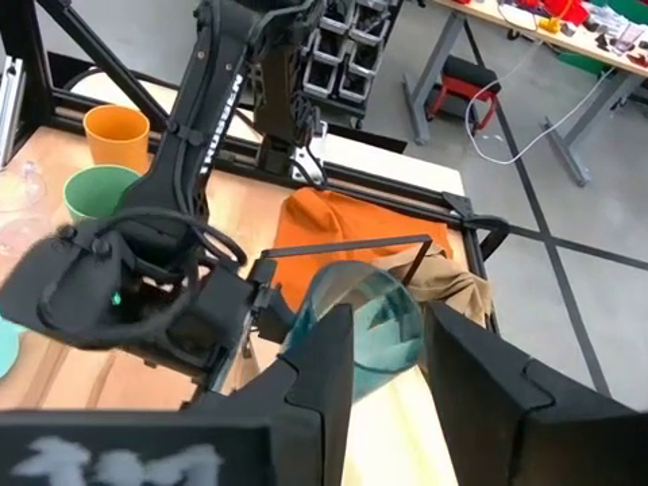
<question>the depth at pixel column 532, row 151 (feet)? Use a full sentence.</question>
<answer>The distance between the lens and pixel column 532, row 151 is 9.6 feet.</answer>
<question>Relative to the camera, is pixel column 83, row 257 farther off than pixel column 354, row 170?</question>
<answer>No.</answer>
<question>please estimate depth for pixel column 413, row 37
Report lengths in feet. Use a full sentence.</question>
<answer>Pixel column 413, row 37 has a depth from the camera of 11.9 feet.</answer>
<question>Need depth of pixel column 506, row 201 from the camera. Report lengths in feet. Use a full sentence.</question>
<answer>The camera is separated from pixel column 506, row 201 by 8.1 feet.</answer>
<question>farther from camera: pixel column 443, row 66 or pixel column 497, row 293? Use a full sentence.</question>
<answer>Comparing pixel column 497, row 293 and pixel column 443, row 66, the more distant object is pixel column 443, row 66.</answer>
